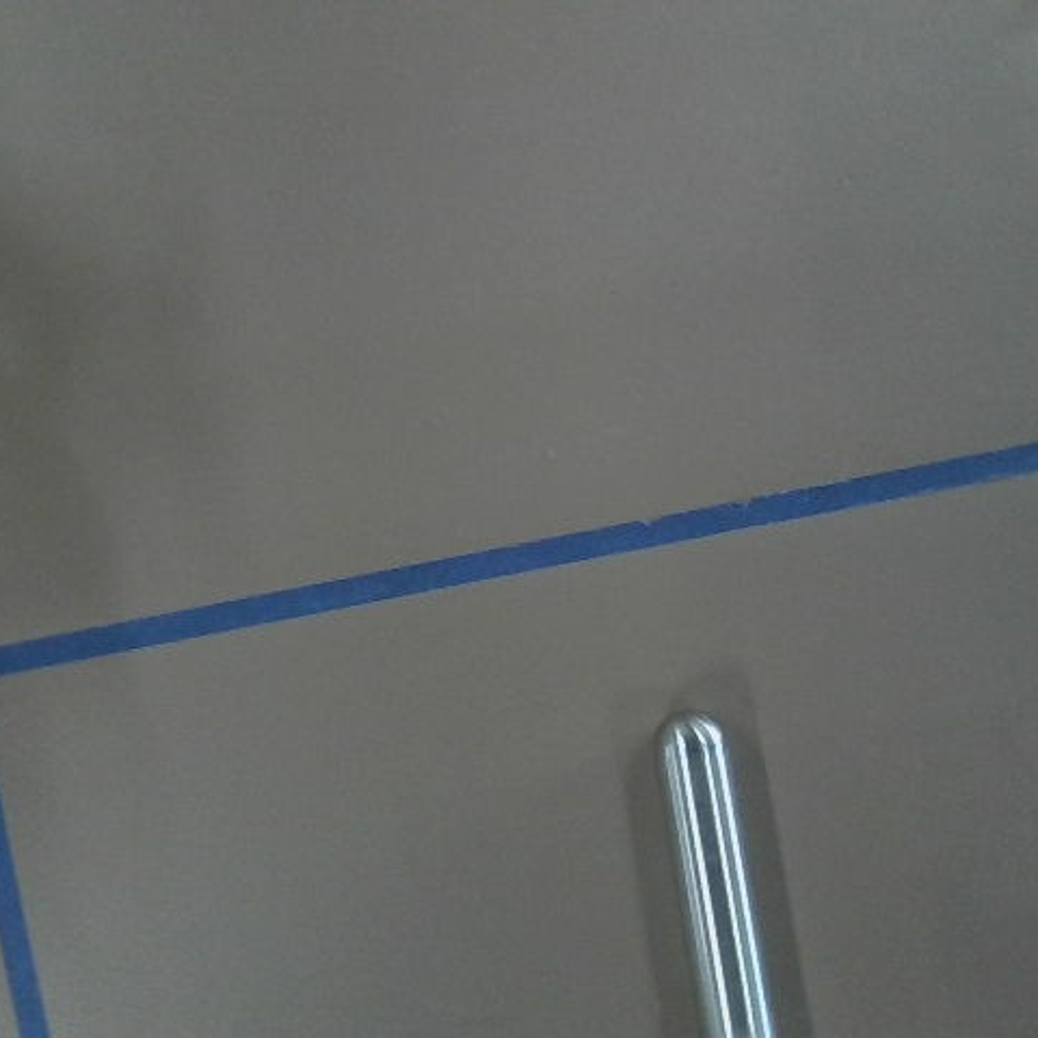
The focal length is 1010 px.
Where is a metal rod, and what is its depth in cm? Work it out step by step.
Location: (723, 924)
Opposite edges: (682, 883), (748, 872)
Size in the image = √((748 − 682)² + (883 − 872)²) = 67 px
Actual size ≈ 2.2 cm
Distance = focal length × actual size / size in the image = 1010 × 2.2 / 67 = 33.2 cm
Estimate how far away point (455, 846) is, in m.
0.338
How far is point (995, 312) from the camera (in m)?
0.336
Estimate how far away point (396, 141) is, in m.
0.332
